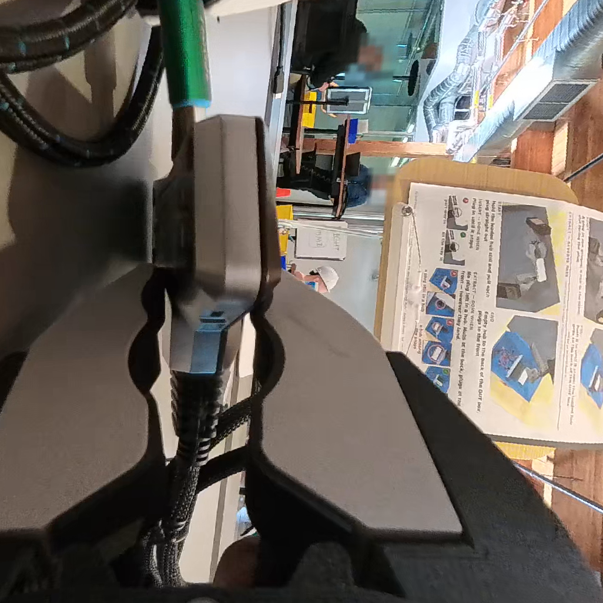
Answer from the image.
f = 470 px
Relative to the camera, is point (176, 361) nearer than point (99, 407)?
no
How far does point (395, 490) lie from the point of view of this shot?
The camera sees point (395, 490) at a depth of 7.2 cm.
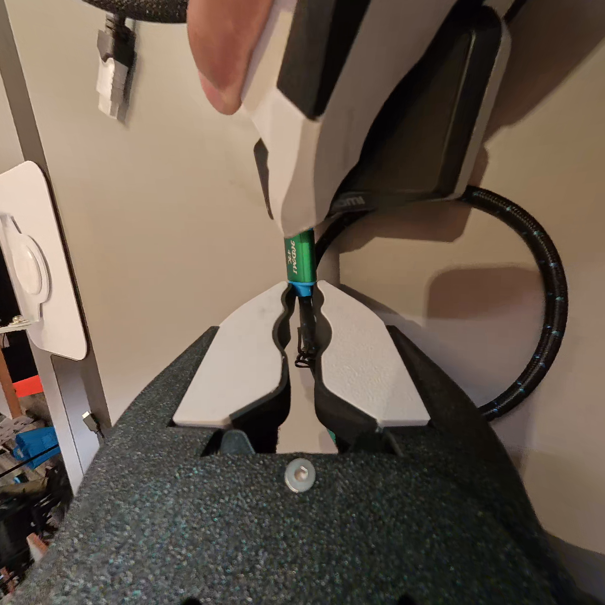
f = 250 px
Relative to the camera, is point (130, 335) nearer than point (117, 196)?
no
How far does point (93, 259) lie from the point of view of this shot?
The camera sees point (93, 259) at a depth of 26.1 cm.
